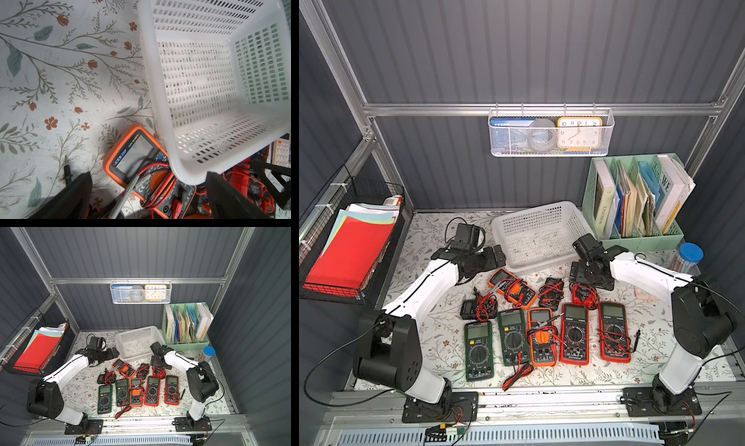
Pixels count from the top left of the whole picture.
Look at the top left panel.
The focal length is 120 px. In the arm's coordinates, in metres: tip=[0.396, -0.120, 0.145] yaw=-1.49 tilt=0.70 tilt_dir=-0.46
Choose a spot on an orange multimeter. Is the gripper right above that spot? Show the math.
Orange multimeter: at (137, 161)
Going straight down, the gripper lands at: (122, 154)
Gap right in the image ≈ 0.022 m
Gap up in the image ≈ -0.012 m
Image right, in the arm's axes = (cos(yaw), sin(yaw)) = (cos(-1.49), sin(-1.49)) = (0.081, -0.997)
Image up, in the arm's axes = (-sin(yaw), cos(yaw)) = (0.997, 0.081)
Move = gap right × image right + gap up × image up = 0.022 × (0.081, -0.997) + (-0.012) × (0.997, 0.081) = (-0.010, -0.023) m
New position = tip + move = (0.396, -0.120) + (-0.010, -0.023) = (0.386, -0.143) m
Distance to move = √((-0.010)² + (-0.023)²) = 0.025 m
Lined up (within 0.02 m)? 0.025 ≥ 0.02, so no
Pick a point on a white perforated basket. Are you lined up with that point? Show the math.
White perforated basket: at (208, 85)
Going straight down, the gripper lands at: (122, 154)
Gap right in the image ≈ 0.217 m
Gap up in the image ≈ 0.130 m
Image right, in the arm's axes = (cos(yaw), sin(yaw)) = (cos(-1.49), sin(-1.49)) = (0.081, -0.997)
Image up, in the arm's axes = (-sin(yaw), cos(yaw)) = (0.997, 0.081)
Move = gap right × image right + gap up × image up = 0.217 × (0.081, -0.997) + 0.130 × (0.997, 0.081) = (0.147, -0.206) m
New position = tip + move = (0.396, -0.120) + (0.147, -0.206) = (0.543, -0.326) m
Distance to move = √(0.147² + (-0.206)²) = 0.253 m
Lined up (within 0.02 m)? 0.253 ≥ 0.02, so no
